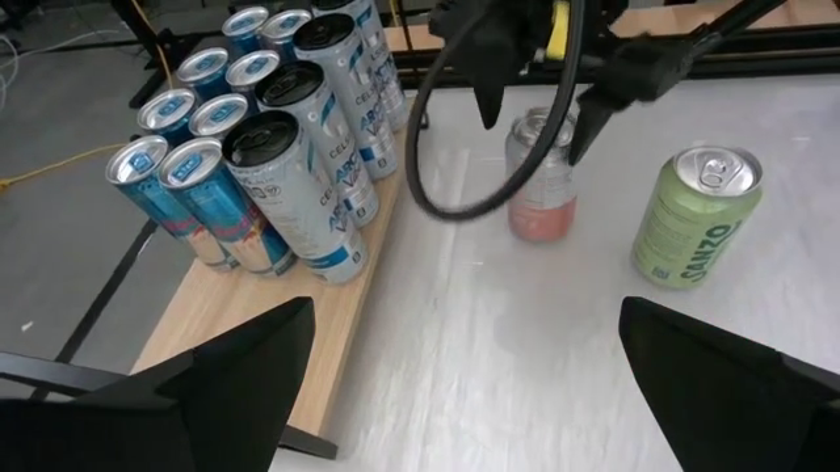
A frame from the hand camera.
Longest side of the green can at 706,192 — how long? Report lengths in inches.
4.8
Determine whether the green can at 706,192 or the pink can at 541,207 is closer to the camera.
green can
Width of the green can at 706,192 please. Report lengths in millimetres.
64
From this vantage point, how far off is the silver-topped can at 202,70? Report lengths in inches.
15.5
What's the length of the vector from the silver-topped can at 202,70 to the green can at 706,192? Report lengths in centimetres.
43.1
